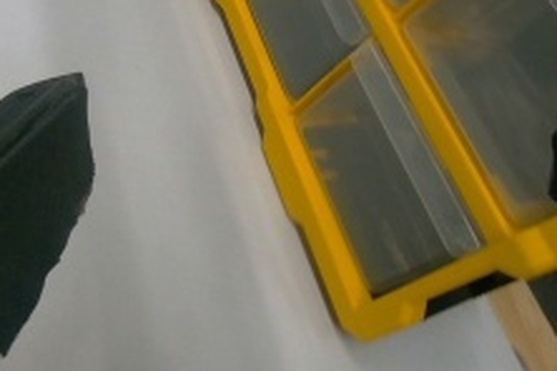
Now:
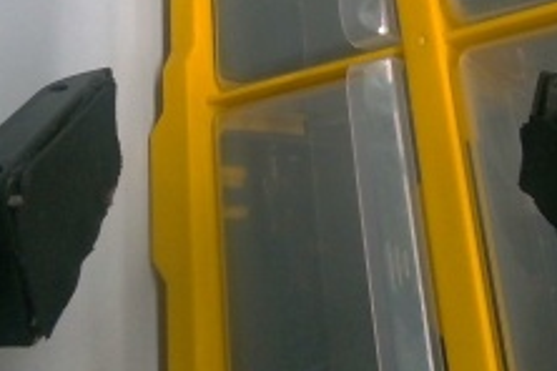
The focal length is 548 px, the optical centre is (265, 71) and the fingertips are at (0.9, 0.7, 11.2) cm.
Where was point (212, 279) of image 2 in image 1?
[328, 214]
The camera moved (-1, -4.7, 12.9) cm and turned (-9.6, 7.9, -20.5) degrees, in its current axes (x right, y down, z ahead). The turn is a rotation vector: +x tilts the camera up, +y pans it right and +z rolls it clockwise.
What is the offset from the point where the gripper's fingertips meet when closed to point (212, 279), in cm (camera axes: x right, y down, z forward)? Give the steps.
Match in image 1: (328, 214)
Lens distortion: small
Corrected for the turn = (328, 214) rotated by (9.6, -7.9, 20.5) degrees = (216, 120)
Disparity in y = 120 - 279 = -159 px
Pixels from centre = 120 - 71 = 49 px
Depth = (focal length · move down - pixels from centre · move ahead) / disparity = (548 · (-4.7) - 49 · 12.9) / (-159) = (-2575.6 - 632.1) / (-159) = -3207.7 / (-159) = 20.2 cm
Right of the camera = (x - centre x) · depth / focal length = (212 - 265) · 20.2 / 548 = -2.0 cm
Down from the camera = (y - centre y) · depth / focal length = (279 - 71) · 20.2 / 548 = 7.7 cm
From the fingertips = (right, down, depth) - fingertips = (-2.0, 7.7, 20.2) - (0.9, 0.7, 11.2) = (-2.9, 7.0, 9.0) cm
Between the fingers? no
